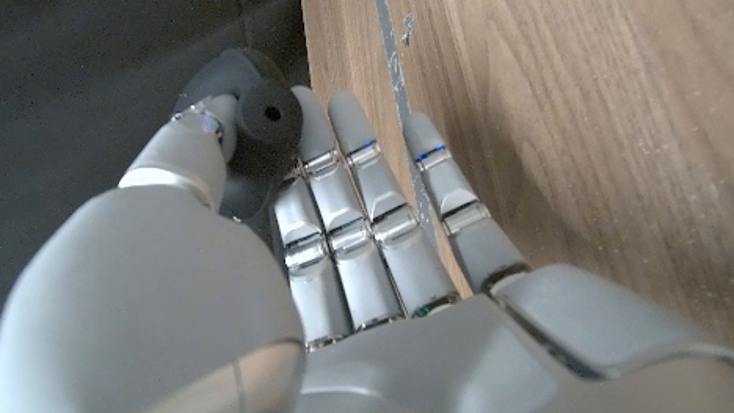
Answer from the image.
Prompt: Which one's nearer, the spot at pixel 61,25 or the spot at pixel 610,171?
Response: The spot at pixel 610,171, by the look of it.

Prompt: What distance is the spot at pixel 22,21 from the camera at?
Response: Maybe 51.2 centimetres.

Prompt: Where along the depth axis is the spot at pixel 276,25, counting from the camera?
Response: I'd say 65.8 centimetres.

Prompt: What's the spatial distance between the spot at pixel 618,211 and the spot at pixel 276,25?
Response: About 65.5 centimetres, straight-line.

